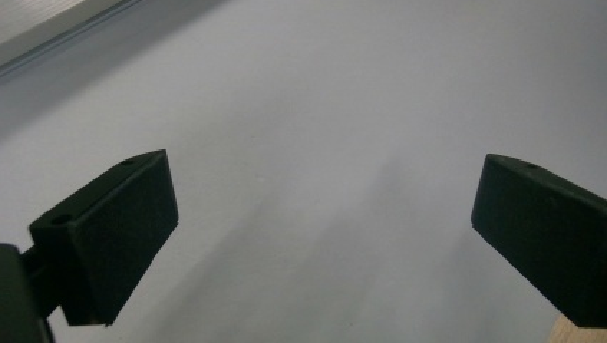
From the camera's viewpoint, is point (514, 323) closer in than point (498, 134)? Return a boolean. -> True
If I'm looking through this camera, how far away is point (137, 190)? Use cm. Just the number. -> 7.5
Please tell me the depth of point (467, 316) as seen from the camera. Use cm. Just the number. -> 11.4
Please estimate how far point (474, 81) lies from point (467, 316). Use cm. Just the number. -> 12.1
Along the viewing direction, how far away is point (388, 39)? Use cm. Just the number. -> 18.3
